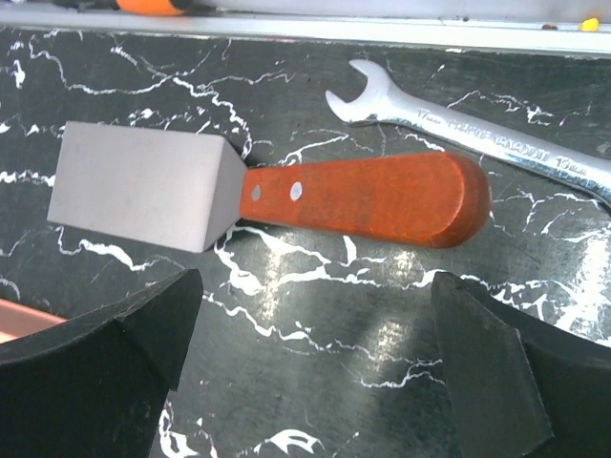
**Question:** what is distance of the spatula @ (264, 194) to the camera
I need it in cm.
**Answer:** 17.0

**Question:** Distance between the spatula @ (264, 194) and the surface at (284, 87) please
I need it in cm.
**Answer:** 9.6

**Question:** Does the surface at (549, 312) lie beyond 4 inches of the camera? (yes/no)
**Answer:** Yes

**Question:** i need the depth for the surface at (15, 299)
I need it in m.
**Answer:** 0.306

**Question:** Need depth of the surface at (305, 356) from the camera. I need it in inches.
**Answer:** 8.6

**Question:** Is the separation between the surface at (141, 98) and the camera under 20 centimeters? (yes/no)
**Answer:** No

